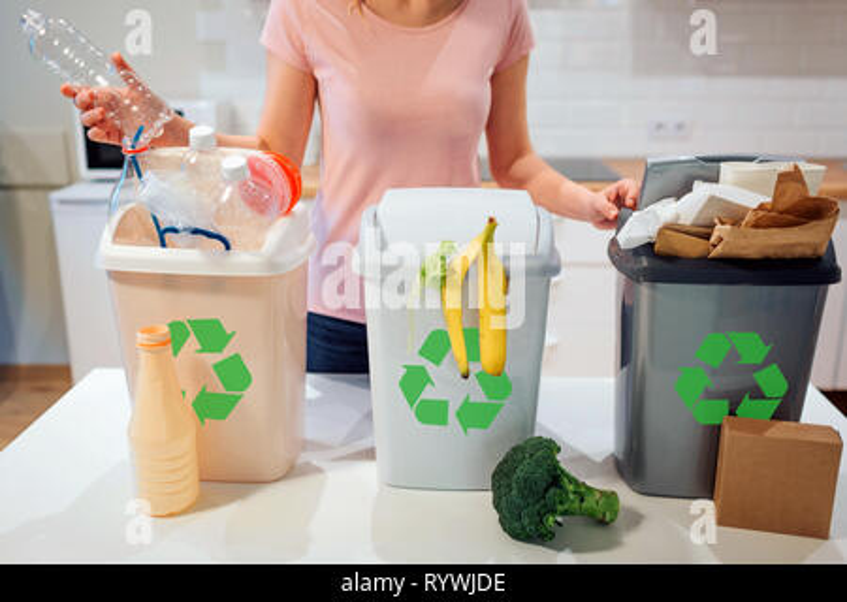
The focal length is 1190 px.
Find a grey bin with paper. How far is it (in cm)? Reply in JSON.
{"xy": [706, 345], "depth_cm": 141.6}
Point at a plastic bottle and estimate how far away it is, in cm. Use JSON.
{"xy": [162, 429], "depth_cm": 139.0}
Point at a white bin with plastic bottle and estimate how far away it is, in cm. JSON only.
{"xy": [219, 296], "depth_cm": 141.8}
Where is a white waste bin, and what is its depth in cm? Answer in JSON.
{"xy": [420, 350], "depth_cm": 143.2}
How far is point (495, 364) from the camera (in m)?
1.41
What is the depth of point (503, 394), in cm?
145.0
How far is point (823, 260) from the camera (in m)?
1.40
